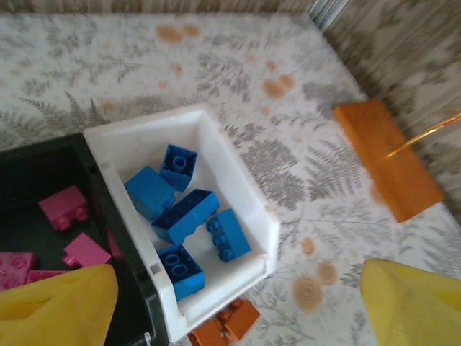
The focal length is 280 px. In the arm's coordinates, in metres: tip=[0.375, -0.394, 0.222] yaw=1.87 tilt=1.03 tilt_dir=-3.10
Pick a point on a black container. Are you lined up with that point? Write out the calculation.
Black container: pixel (43, 166)
Spot straight below the gripper: (165, 307)
Error right in the picture ≈ -0.106 m
Error up in the picture ≈ 0.098 m
Picture right, in the arm's axes = (cos(yaw), sin(yaw)) = (cos(1.87), sin(1.87)) = (-0.295, 0.956)
Picture up, in the arm's axes = (-sin(yaw), cos(yaw)) = (-0.956, -0.295)
Move = error right × picture right + error up × picture up = -0.106 × (-0.295, 0.956) + 0.098 × (-0.956, -0.295) = (-0.062, -0.130) m
Target = tip + move = (0.375, -0.394) + (-0.062, -0.130) = (0.313, -0.524) m
Length of the move = √((-0.062)² + (-0.130)²) = 0.144 m
Lined up (within 0.02 m)? 0.144 ≥ 0.02, so no
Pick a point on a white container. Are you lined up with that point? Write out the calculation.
White container: pixel (238, 173)
Spot straight below the gripper: (165, 307)
Error right in the picture ≈ 0.053 m
Error up in the picture ≈ 0.115 m
Picture right, in the arm's axes = (cos(yaw), sin(yaw)) = (cos(1.87), sin(1.87)) = (-0.295, 0.956)
Picture up, in the arm's axes = (-sin(yaw), cos(yaw)) = (-0.956, -0.295)
Move = error right × picture right + error up × picture up = 0.053 × (-0.295, 0.956) + 0.115 × (-0.956, -0.295) = (-0.126, 0.017) m
Target = tip + move = (0.375, -0.394) + (-0.126, 0.017) = (0.249, -0.377) m
Length of the move = √((-0.126)² + 0.017²) = 0.127 m
Lined up (within 0.02 m)? 0.127 ≥ 0.02, so no
